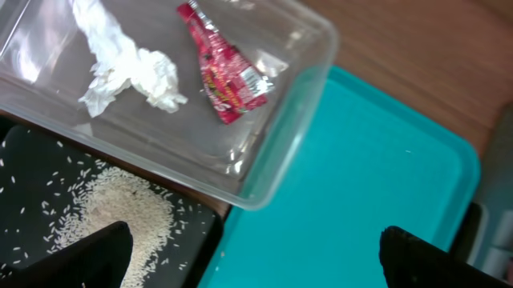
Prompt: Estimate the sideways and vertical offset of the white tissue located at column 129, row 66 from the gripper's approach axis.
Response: left 0.126 m / up 0.029 m

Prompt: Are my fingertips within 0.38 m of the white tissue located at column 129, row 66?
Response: yes

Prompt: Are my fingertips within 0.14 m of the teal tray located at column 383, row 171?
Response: no

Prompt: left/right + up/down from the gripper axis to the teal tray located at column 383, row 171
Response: right 0.177 m / down 0.121 m

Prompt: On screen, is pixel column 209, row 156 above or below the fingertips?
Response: above

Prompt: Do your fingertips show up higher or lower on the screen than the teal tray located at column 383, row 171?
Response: lower

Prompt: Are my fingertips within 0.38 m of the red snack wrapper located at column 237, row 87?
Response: yes

